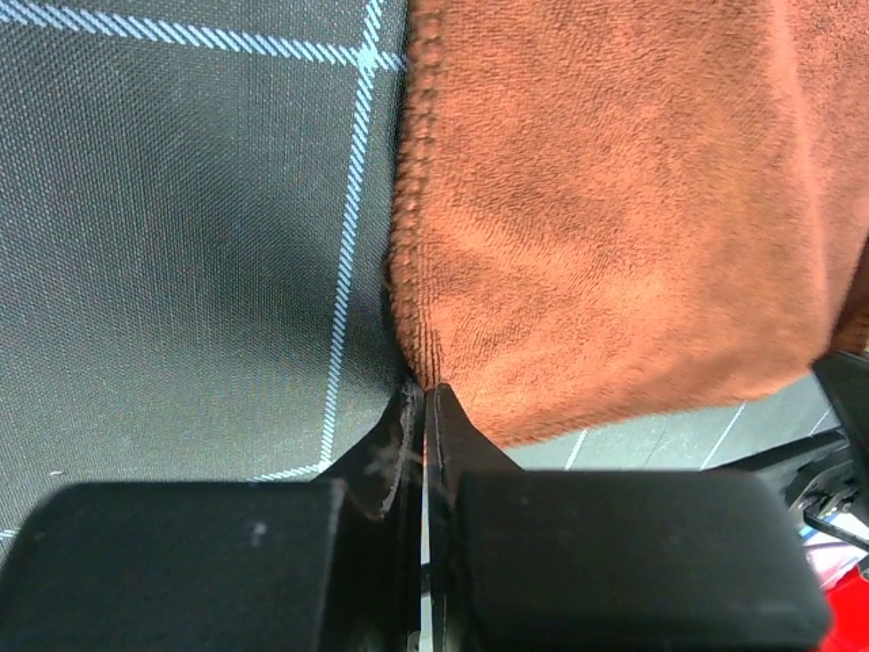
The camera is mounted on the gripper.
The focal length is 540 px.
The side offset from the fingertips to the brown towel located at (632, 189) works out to 5.5 centimeters to the right.
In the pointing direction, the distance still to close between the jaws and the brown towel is 3.6 centimeters.
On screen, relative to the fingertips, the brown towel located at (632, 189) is higher.
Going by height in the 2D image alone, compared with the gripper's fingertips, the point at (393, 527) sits lower.
